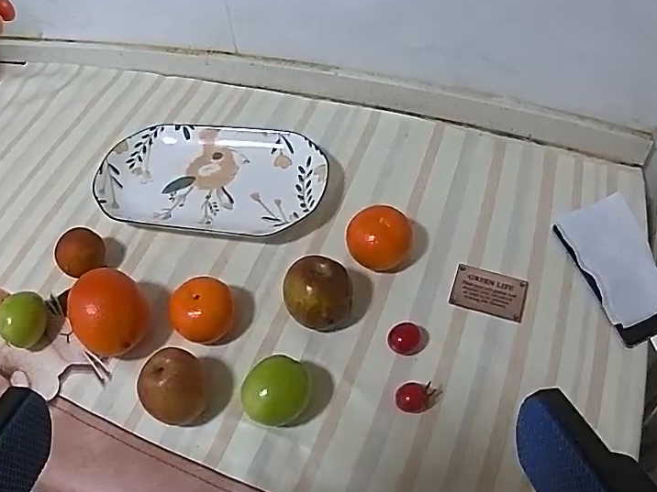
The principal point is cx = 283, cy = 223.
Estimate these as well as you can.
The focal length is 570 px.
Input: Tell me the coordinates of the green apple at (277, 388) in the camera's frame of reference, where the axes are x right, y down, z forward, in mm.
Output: [-4, 129, 456]
